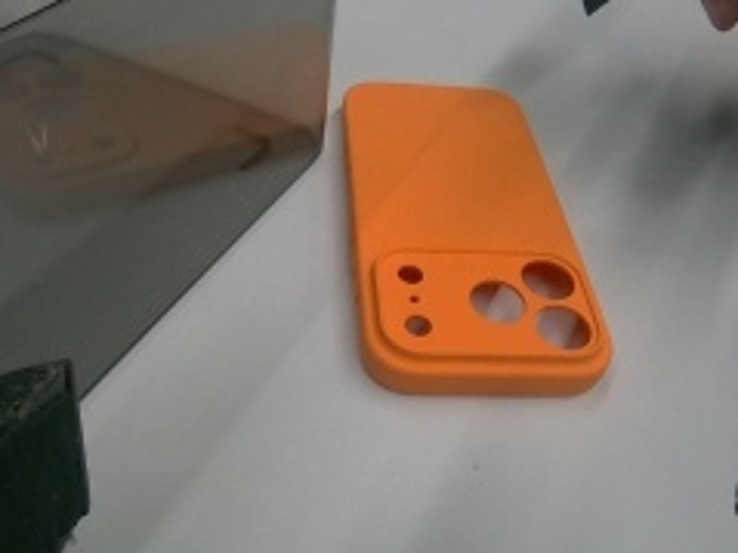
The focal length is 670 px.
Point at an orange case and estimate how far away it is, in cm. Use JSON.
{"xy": [477, 301], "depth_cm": 20.2}
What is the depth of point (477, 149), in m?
0.251
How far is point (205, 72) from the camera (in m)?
0.169
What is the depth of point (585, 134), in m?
0.286
